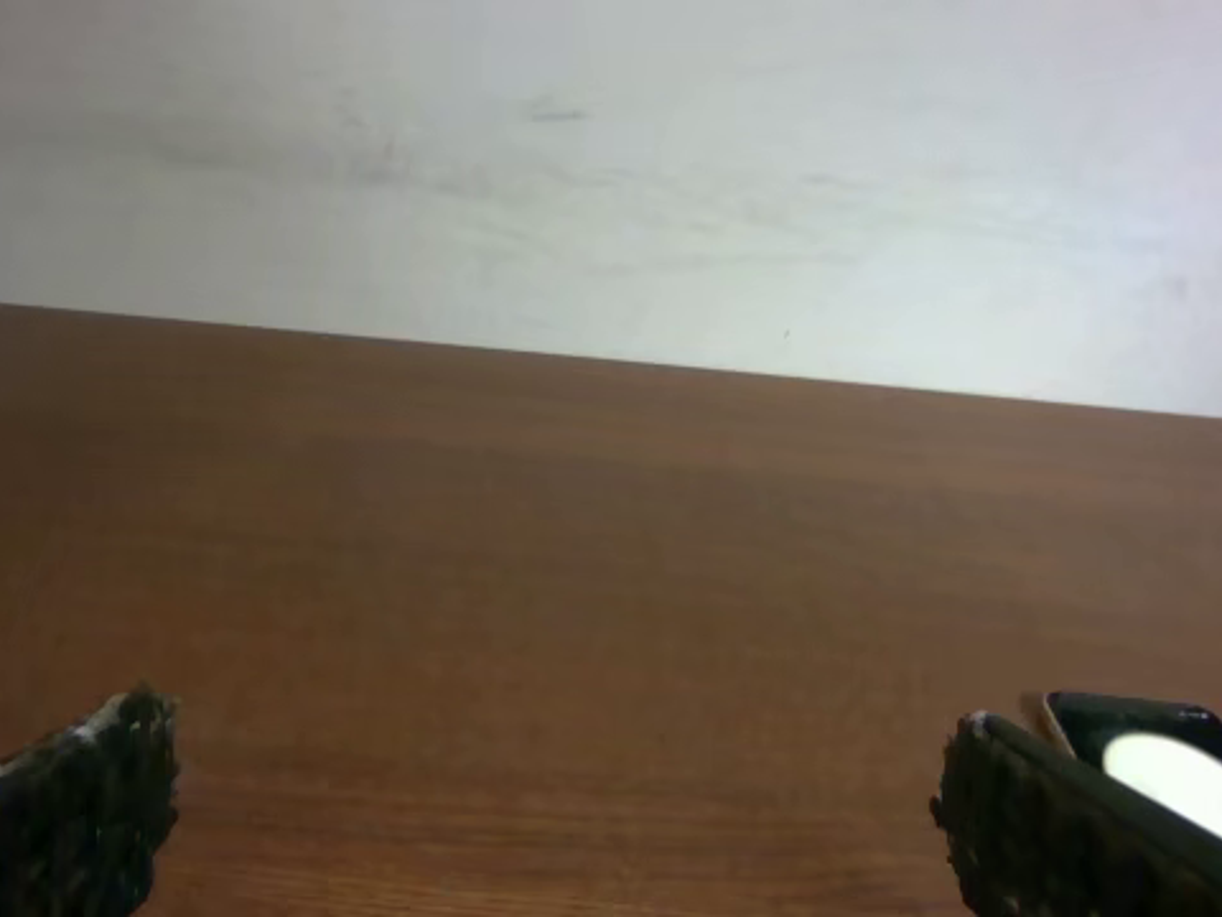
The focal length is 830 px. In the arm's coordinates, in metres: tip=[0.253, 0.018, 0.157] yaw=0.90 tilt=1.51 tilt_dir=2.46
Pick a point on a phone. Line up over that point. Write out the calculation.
Phone: pixel (1164, 750)
Where the gripper would land: below the picture
Offset right in the picture ≈ 0.245 m
Offset up in the picture ≈ 0.158 m
Picture right, in the arm's axes = (cos(yaw), sin(yaw)) = (cos(0.90), sin(0.90)) = (0.622, 0.783)
Picture up, in the arm's axes = (-sin(yaw), cos(yaw)) = (-0.783, 0.622)
Move = offset right × picture right + offset up × picture up = 0.245 × (0.622, 0.783) + 0.158 × (-0.783, 0.622) = (0.029, 0.290) m
Target = tip + move = (0.253, 0.018) + (0.029, 0.290) = (0.282, 0.308) m
Length of the move = √(0.029² + 0.290²) = 0.291 m
Lined up before the move (within 0.02 m)? 0.291 ≥ 0.02, so no
